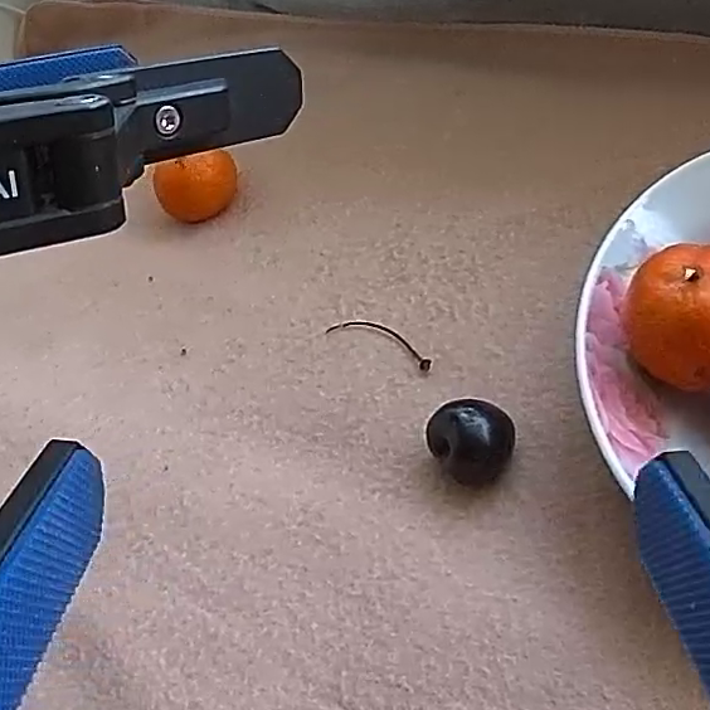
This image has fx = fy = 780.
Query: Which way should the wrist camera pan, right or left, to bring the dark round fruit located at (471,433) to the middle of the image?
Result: Right
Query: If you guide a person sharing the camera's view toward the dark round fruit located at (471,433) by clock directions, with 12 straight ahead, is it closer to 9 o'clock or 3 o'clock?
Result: 3 o'clock
